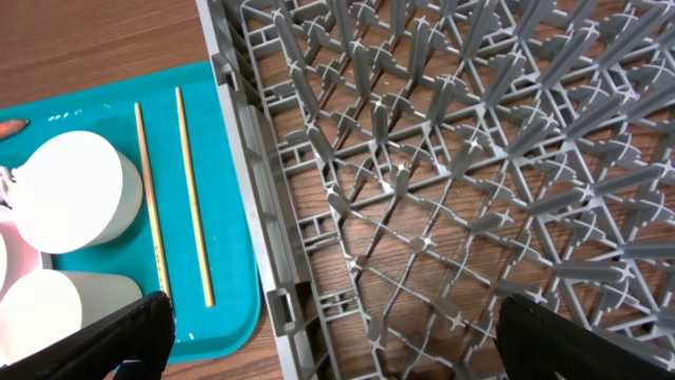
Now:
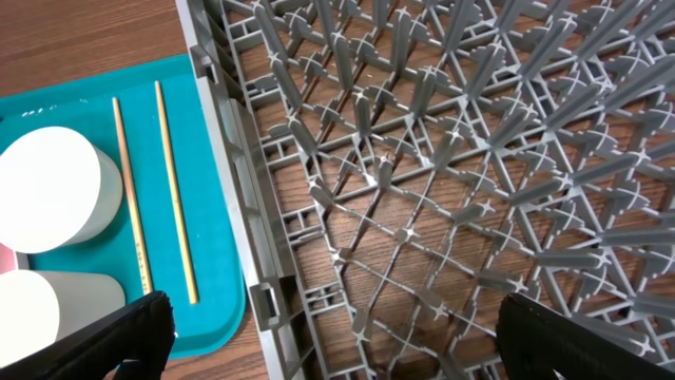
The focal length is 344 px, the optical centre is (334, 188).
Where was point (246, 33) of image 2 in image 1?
[264, 40]
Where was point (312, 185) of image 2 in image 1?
[330, 192]
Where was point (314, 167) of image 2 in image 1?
[331, 173]
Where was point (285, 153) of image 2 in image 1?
[301, 159]
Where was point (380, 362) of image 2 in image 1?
[394, 371]
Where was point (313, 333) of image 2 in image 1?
[327, 339]
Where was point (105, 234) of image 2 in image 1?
[125, 236]
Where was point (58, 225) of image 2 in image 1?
[81, 226]
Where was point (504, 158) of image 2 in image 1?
[522, 167]
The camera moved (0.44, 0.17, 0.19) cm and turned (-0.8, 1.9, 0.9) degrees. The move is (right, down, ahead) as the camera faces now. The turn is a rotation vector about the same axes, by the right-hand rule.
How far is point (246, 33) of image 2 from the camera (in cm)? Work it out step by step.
Same point in image 1: (264, 40)
Lens distortion: small
With the camera's turn undone = (264, 40) rotated by (0.8, -1.9, -0.9) degrees = (249, 34)
Shift in x = 249 - 246 = 3 px, too small to triangulate
Estimated depth ≈ 35.7 cm
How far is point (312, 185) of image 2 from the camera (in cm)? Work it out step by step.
Same point in image 1: (330, 192)
Lens distortion: small
With the camera's turn undone = (330, 192) rotated by (0.8, -1.9, -0.9) degrees = (319, 187)
Shift in x = 319 - 312 = 7 px, too small to triangulate
Estimated depth ≈ 24.7 cm
